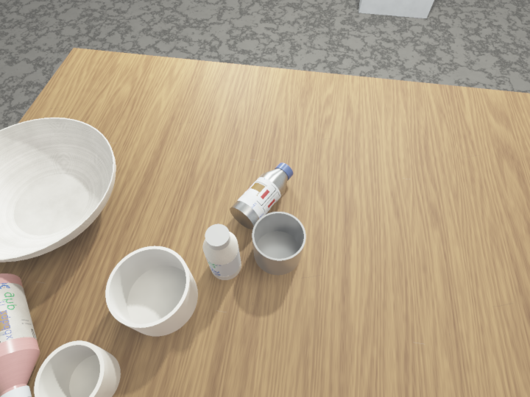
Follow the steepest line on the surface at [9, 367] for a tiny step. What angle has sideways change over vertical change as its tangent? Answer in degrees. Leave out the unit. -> 47
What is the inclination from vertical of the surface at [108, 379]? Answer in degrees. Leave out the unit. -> 3
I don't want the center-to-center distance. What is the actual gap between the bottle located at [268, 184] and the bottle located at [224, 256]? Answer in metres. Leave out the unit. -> 0.044
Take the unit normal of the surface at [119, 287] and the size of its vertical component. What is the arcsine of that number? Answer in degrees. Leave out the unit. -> 1
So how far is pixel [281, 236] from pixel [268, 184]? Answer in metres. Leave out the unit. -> 0.083
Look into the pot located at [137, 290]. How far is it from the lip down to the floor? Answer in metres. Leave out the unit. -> 0.062
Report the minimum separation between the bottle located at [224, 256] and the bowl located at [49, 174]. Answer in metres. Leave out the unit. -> 0.164
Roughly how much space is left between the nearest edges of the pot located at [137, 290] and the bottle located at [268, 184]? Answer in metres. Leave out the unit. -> 0.108
